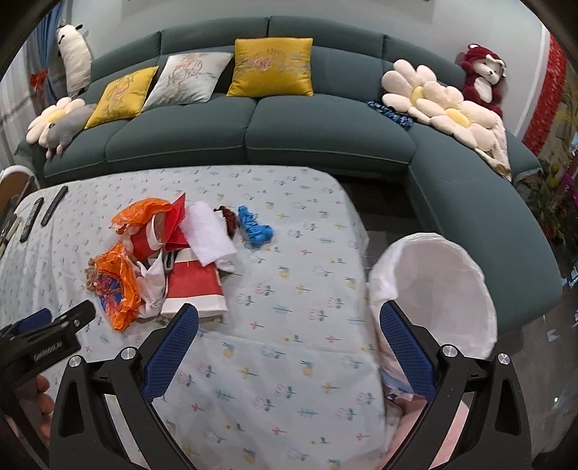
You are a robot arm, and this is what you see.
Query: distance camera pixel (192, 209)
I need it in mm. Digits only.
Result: 295
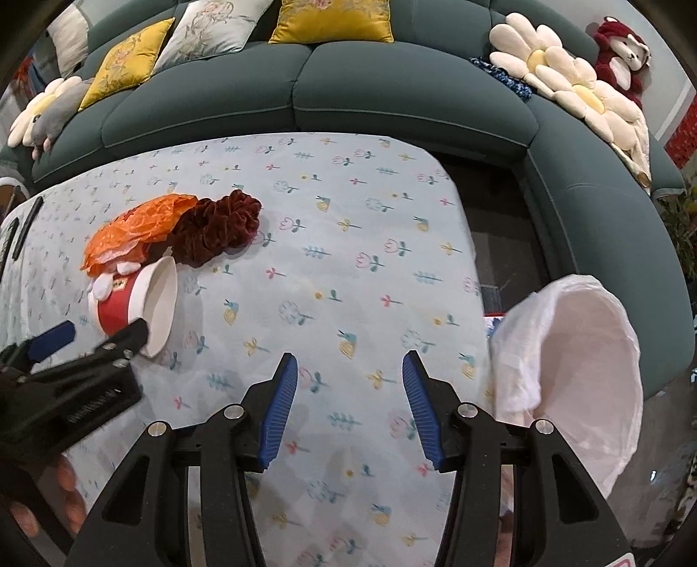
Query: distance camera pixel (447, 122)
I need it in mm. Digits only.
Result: 570
